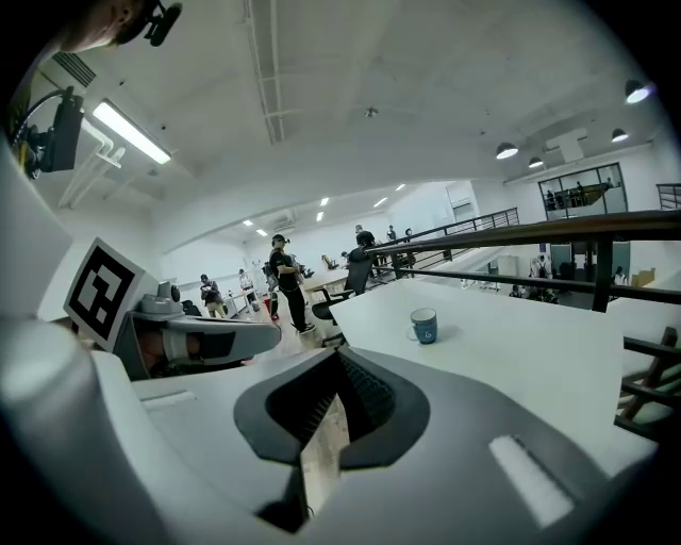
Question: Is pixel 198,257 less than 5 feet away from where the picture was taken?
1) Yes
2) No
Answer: 2

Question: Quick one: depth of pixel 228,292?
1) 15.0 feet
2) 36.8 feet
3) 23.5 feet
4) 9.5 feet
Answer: 1

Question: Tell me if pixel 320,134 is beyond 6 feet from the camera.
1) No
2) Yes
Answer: 2

